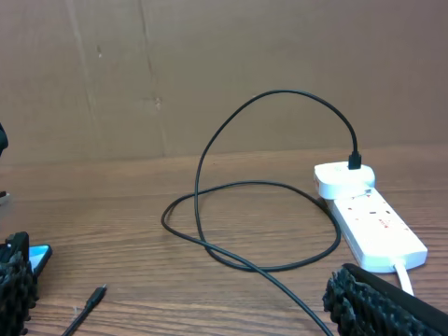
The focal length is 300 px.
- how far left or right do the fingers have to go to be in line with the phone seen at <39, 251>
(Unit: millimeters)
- Close to 199 millimeters left.
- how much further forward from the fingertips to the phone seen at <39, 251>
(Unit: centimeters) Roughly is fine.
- Looks like 24 centimeters.
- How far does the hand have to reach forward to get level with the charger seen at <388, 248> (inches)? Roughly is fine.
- Around 7 inches forward.
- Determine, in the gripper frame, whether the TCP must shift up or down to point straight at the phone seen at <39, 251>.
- Go down.
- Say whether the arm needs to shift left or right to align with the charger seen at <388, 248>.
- Hmm, right.
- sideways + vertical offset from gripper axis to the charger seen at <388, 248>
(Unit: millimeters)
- Shift 200 millimeters right and 130 millimeters down.
